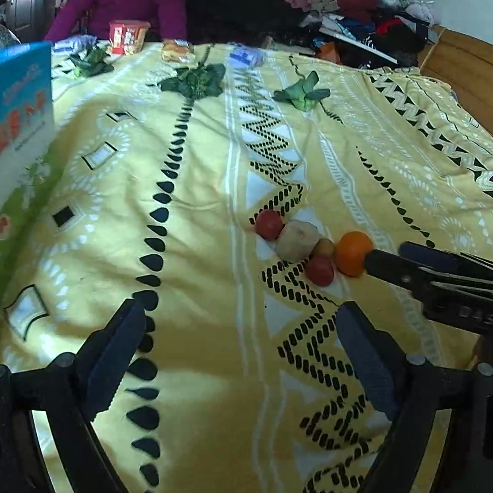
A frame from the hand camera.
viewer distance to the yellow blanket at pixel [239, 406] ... 14 cm
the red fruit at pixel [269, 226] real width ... 3 cm
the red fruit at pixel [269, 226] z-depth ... 25 cm
